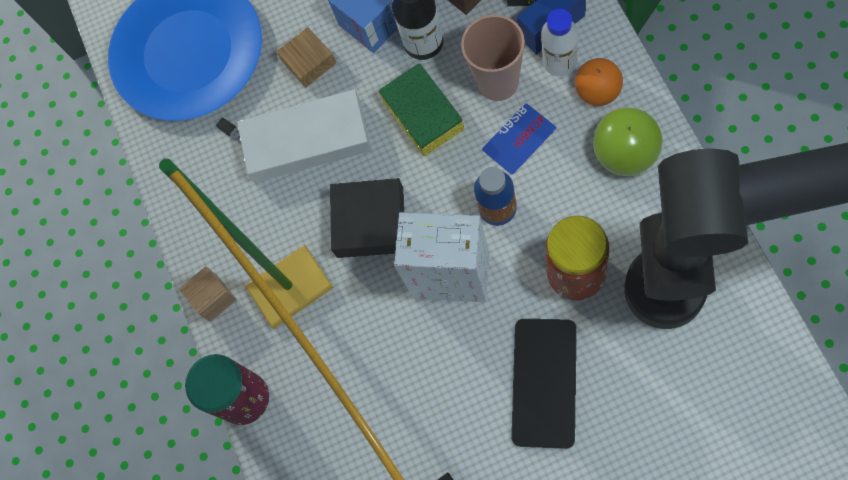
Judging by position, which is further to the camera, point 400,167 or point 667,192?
point 400,167

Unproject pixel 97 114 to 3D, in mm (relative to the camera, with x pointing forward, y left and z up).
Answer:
(2498, 781, 300)

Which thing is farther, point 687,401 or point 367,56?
point 367,56

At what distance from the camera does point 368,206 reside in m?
1.298

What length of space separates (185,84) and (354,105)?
0.249 metres

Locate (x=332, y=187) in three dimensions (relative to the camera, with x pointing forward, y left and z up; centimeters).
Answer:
(131.1, 11.5, 6.6)

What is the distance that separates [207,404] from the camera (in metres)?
1.163

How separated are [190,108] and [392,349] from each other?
1.413ft

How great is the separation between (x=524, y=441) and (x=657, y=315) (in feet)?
0.700

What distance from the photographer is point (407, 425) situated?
1.250m

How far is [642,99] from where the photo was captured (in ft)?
4.369

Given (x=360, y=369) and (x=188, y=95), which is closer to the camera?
(x=360, y=369)

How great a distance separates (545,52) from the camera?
1312 millimetres

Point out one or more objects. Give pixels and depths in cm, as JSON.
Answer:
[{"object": "plug", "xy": [228, 128], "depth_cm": 138.8}, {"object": "cube", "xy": [207, 294], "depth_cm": 128.4}]

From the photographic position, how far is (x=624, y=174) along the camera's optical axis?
1.269m

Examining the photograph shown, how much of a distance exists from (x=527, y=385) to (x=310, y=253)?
318mm

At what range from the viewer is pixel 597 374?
1238mm

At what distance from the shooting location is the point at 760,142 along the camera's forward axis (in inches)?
89.17
